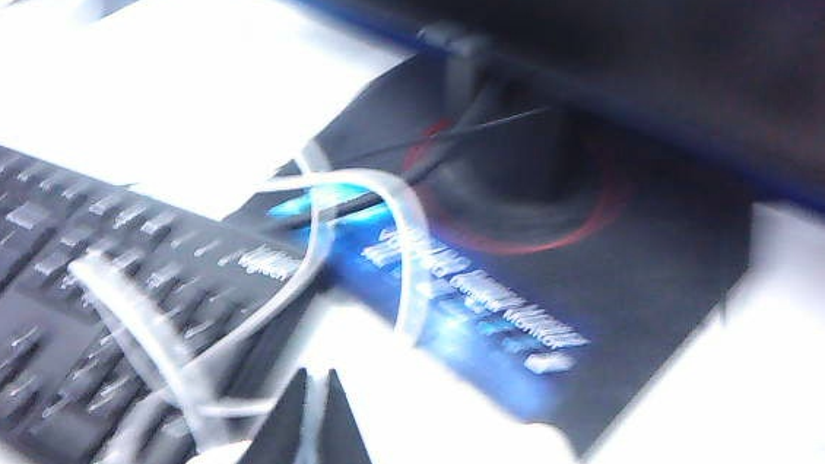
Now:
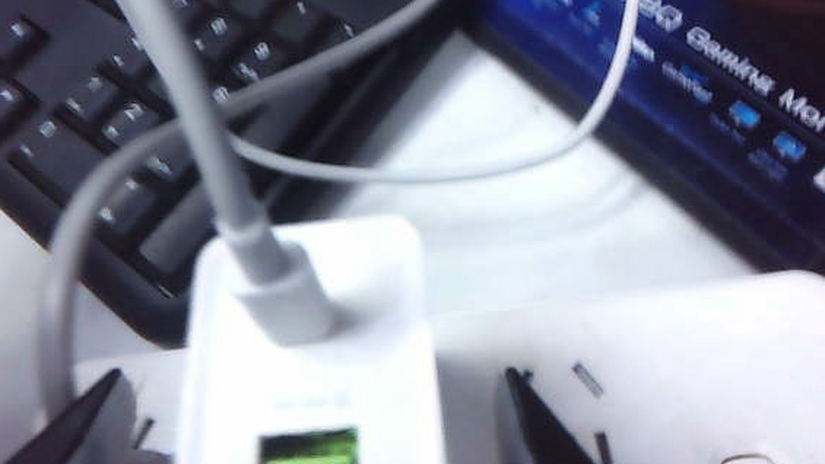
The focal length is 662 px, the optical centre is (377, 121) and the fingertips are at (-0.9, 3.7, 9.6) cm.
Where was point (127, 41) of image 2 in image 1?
[96, 342]
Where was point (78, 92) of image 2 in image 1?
[66, 384]
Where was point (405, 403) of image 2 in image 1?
out of view
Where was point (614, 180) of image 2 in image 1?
[439, 372]
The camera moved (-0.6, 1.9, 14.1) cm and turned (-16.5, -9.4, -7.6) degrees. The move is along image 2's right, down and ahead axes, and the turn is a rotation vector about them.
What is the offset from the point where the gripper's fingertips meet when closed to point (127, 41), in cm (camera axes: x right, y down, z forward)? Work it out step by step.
Same point in image 1: (96, 342)
Lens distortion: small
Without the rotation = (96, 342) rotated by (16.5, 9.4, 7.6) degrees = (214, 110)
Disparity in x = 214 - 127 = 87 px
Pixels from centre = 214 - 377 = -163 px
Depth = (focal length · move right - pixels from centre · move ahead) / disparity = (662 · (-0.6) - (-163) · 14.1) / 87 = (-397.2 - (-2298.3)) / 87 = 1901.1 / 87 = 21.9 cm
Right of the camera = (x - centre x) · depth / focal length = (127 - 377) · 21.9 / 662 = -8.3 cm
Down from the camera = (y - centre y) · depth / focal length = (41 - 121) · 21.9 / 662 = -2.6 cm
From the fingertips = (right, down, depth) - fingertips = (-8.3, -2.6, 21.9) - (-0.9, 3.7, 9.6) = (-7.4, -6.3, 12.3) cm
Would closing now pinch that exact spot? no
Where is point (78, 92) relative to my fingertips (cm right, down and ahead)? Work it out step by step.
Same point in image 1: (66, 384)
Lens distortion: small
Without the rotation = (66, 384) rotated by (16.5, 9.4, 7.6) degrees = (188, 141)
Disparity in x = 188 - 78 = 110 px
Pixels from centre = 188 - 377 = -189 px
Depth = (focal length · move right - pixels from centre · move ahead) / disparity = (662 · (-0.6) - (-189) · 14.1) / 110 = (-397.2 - (-2664.9)) / 110 = 2267.7 / 110 = 20.6 cm
Right of the camera = (x - centre x) · depth / focal length = (78 - 377) · 20.6 / 662 = -9.3 cm
Down from the camera = (y - centre y) · depth / focal length = (92 - 121) · 20.6 / 662 = -0.9 cm
From the fingertips = (right, down, depth) - fingertips = (-9.3, -0.9, 20.6) - (-0.9, 3.7, 9.6) = (-8.4, -4.6, 11.0) cm
Would closing now pinch that exact spot? no
